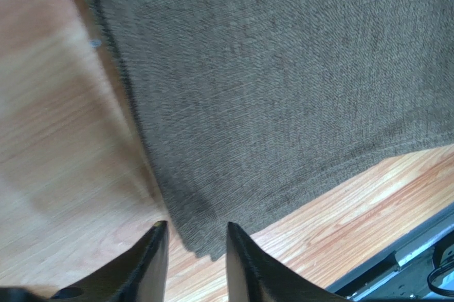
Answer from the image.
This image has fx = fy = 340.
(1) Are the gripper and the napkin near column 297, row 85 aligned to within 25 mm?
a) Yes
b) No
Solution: b) No
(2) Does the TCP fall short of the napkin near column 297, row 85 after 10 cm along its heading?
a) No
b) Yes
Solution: a) No
